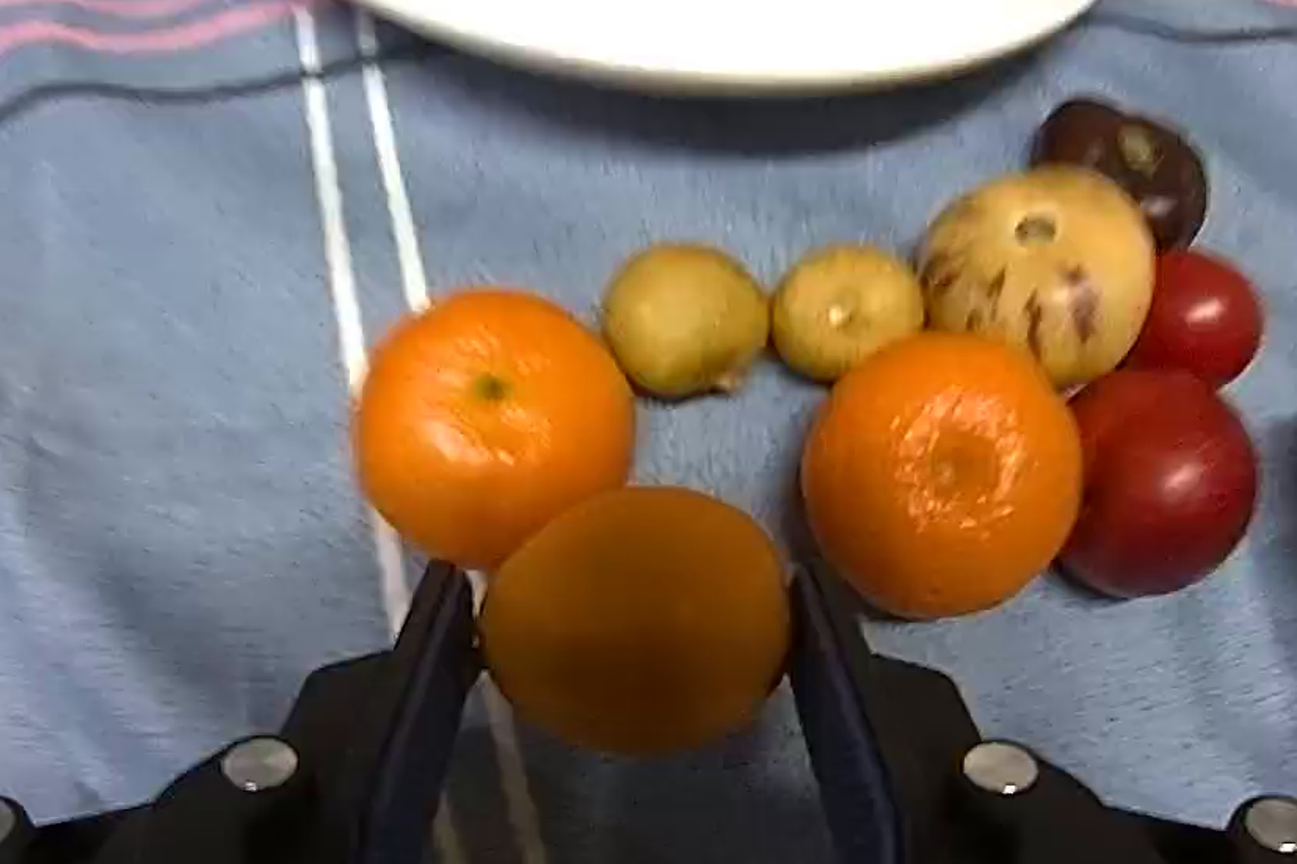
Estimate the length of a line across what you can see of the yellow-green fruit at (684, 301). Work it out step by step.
Physical size ≈ 2.6 cm
Opposite edges: (684, 243), (684, 397)
Apparent size = 397 - 243 = 154 px
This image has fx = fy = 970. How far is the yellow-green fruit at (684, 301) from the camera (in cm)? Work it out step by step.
Depth = focal length · physical size / apparent size = 970 · 2.6 / 154 = 16.4 cm
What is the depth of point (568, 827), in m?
0.14
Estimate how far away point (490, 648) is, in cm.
11.4
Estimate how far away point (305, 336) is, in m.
0.17
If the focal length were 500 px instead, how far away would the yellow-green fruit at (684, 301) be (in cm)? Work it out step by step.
Depth = focal length · physical size / apparent size = 500 · 2.6 / 154 = 8.4 cm
